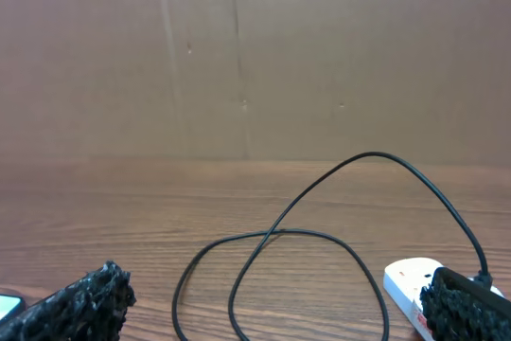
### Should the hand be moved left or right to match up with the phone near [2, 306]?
left

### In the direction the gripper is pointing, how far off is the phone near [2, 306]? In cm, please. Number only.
15.2

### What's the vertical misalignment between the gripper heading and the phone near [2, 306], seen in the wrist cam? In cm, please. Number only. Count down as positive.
+18.6

